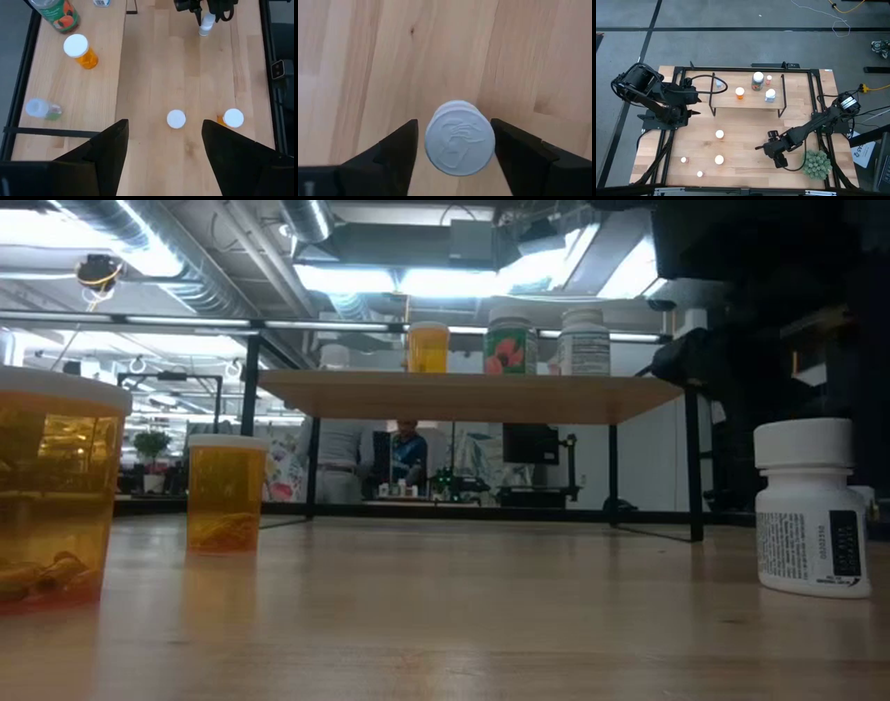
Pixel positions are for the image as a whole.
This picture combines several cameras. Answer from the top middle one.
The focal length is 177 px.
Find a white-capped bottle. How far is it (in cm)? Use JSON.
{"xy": [459, 138], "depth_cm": 8.4}
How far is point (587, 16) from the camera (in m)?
0.136
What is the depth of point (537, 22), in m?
0.138
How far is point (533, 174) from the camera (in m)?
0.069
